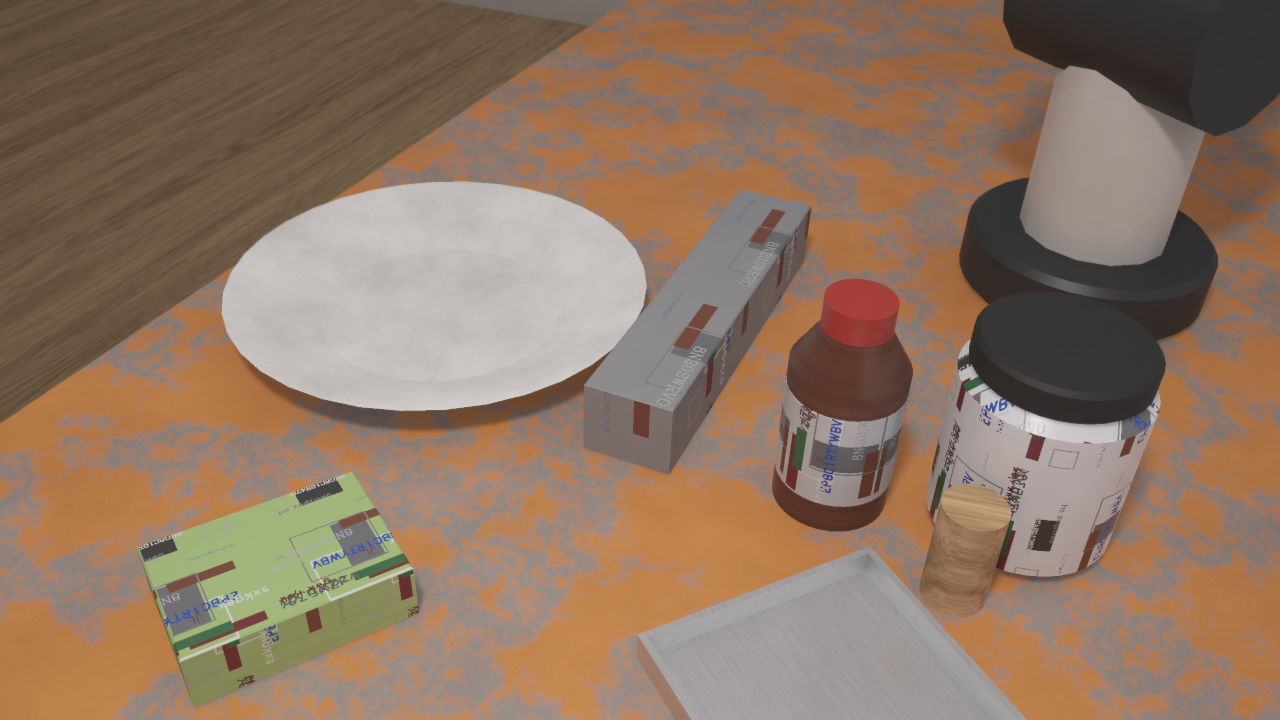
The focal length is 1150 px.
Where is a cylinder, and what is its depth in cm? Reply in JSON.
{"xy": [964, 549], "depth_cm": 44.2}
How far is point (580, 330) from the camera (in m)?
0.599
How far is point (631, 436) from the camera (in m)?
0.522
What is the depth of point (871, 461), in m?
0.479
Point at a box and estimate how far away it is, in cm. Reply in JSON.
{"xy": [277, 585], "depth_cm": 43.2}
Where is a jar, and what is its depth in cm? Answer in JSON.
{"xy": [1050, 423], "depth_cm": 43.5}
